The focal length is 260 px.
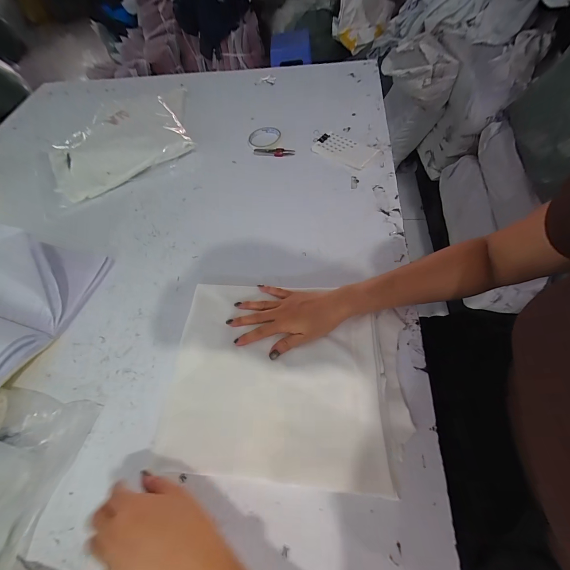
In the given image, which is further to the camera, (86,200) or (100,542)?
(86,200)

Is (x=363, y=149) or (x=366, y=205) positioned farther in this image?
(x=363, y=149)

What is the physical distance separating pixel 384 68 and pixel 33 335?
1654mm

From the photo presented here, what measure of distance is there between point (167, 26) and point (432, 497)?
2.167 meters

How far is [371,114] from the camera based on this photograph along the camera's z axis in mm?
711

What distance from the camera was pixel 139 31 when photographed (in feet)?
4.929

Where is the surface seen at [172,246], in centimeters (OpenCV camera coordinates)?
(-23.0, -7.8, 53.6)

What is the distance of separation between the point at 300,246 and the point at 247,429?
321 millimetres

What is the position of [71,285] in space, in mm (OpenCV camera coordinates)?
(-406, 1, 499)

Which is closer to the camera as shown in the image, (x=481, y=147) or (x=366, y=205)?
(x=366, y=205)

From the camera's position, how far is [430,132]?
1432mm

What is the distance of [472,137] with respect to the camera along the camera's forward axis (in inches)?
45.74

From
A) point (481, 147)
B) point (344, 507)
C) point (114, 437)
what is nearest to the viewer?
point (344, 507)

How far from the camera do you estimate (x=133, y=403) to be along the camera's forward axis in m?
0.394

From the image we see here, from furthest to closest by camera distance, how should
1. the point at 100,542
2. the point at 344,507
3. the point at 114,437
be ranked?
the point at 114,437
the point at 344,507
the point at 100,542

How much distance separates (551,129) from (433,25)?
3.237 feet

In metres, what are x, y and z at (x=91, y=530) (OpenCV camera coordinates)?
(-0.185, 0.235, 0.251)

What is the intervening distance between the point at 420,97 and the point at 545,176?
76.5 centimetres

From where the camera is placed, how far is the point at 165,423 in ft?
1.204

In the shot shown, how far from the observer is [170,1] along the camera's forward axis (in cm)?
132.3

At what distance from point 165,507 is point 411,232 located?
1644 mm

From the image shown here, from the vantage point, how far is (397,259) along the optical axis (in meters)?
0.476

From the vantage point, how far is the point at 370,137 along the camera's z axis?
2.139 ft
